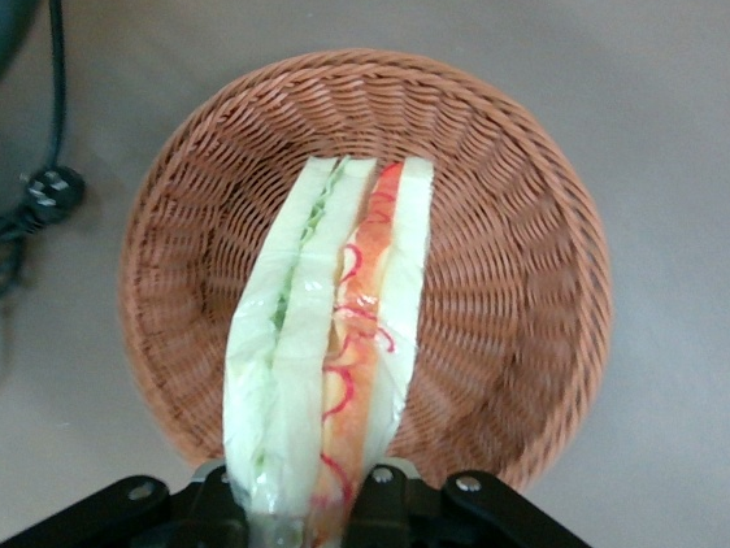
proximity winner the empty basket at pixel <503, 266> vs the spot at <300, 465>:
spot at <300, 465>
the sandwich at pixel <321, 343> depth from viewpoint (mm):
125
the spot at <476, 226> compared to the spot at <325, 531>, nearer:
spot at <325, 531>
the spot at <457, 159> distance to camera (mm):
316
depth to the spot at <208, 114> (mm):
295
the spot at <377, 481> distance to camera (mm):
115
